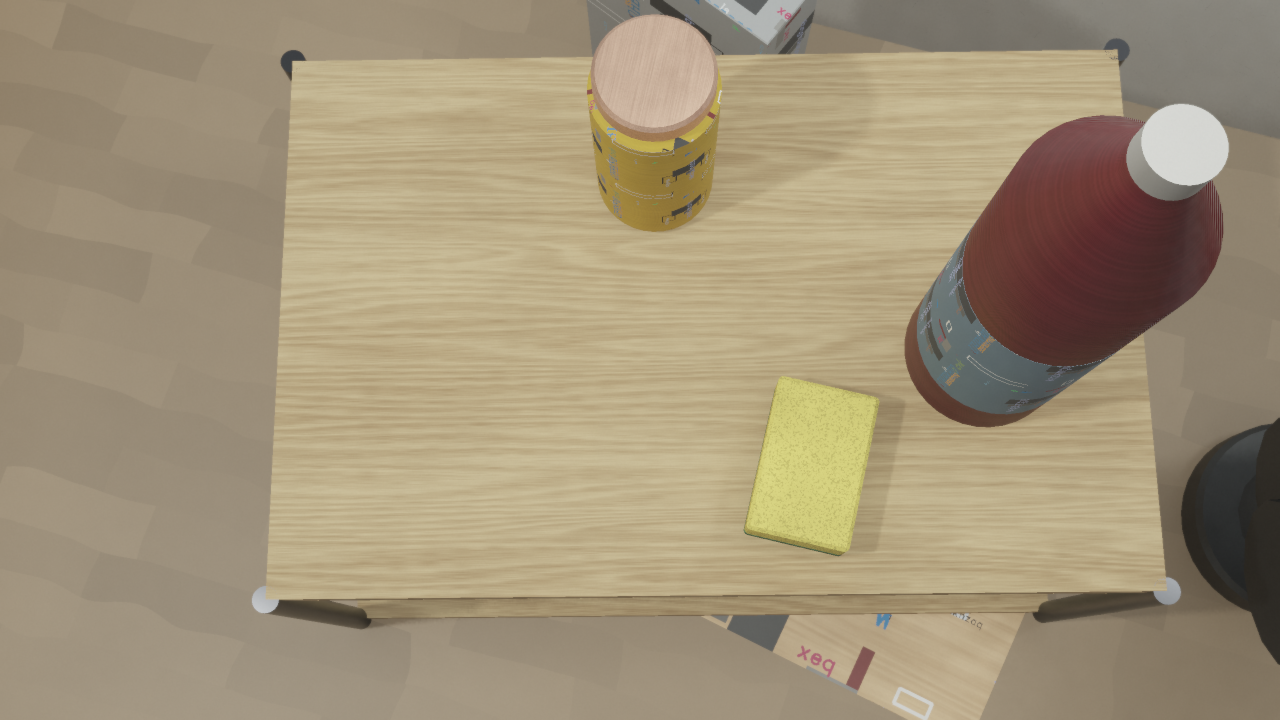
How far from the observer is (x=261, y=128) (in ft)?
3.58

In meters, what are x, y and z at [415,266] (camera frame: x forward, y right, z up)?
(0.802, -0.129, 0.054)

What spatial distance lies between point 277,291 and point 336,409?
308 mm

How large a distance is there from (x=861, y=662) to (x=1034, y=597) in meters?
0.13

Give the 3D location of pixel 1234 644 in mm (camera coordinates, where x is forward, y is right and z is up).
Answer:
(993, 424, -203)

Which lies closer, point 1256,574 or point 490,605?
point 1256,574

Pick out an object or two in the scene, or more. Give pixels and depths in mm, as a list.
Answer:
- sponge (812, 466): 742 mm
- bottle (1070, 262): 536 mm

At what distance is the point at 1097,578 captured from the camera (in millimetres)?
757

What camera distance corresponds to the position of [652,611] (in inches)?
38.92

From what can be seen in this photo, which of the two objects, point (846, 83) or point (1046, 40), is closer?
point (846, 83)

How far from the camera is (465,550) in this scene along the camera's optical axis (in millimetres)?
765

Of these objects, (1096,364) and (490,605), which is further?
(490,605)

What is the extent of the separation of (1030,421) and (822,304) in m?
0.13

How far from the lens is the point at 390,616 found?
3.249 ft

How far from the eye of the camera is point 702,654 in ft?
3.27

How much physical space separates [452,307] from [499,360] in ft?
0.14

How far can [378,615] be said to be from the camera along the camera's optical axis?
99.1 centimetres

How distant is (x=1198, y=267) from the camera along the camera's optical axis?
54.0 cm
